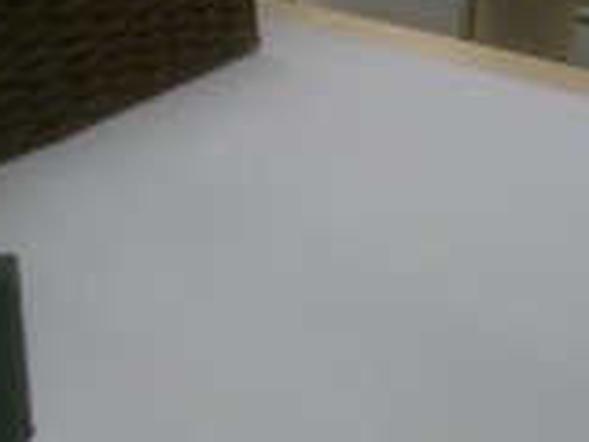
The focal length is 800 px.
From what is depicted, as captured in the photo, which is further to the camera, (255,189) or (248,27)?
(248,27)

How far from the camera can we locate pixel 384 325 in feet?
1.023

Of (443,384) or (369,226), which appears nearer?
(443,384)

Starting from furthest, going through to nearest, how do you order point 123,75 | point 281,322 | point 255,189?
point 123,75
point 255,189
point 281,322

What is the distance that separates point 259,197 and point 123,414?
15.3cm

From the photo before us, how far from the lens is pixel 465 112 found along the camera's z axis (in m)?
0.474

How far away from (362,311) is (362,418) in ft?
0.188

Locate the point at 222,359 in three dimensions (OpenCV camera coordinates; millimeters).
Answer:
(-27, 51, 296)

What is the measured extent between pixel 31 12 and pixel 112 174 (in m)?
0.095

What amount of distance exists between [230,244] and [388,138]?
0.132 m

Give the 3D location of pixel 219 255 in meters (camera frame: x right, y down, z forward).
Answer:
(-0.034, 0.016, 0.354)

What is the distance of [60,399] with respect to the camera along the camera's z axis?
0.278m

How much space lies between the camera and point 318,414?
0.893 ft

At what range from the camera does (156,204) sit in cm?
39.2

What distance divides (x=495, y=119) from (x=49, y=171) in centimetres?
25.0

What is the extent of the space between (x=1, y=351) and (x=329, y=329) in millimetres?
227

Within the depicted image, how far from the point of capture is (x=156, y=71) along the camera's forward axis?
49.8 centimetres

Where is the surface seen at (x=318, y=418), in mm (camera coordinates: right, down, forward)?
(8, 67, 271)

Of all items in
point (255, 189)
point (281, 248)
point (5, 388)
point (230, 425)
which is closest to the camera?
point (5, 388)

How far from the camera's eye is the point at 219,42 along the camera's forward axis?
0.535 metres

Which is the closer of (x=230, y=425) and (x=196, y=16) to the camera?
(x=230, y=425)

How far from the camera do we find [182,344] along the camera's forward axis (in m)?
0.303

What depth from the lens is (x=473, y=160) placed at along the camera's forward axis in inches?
16.72
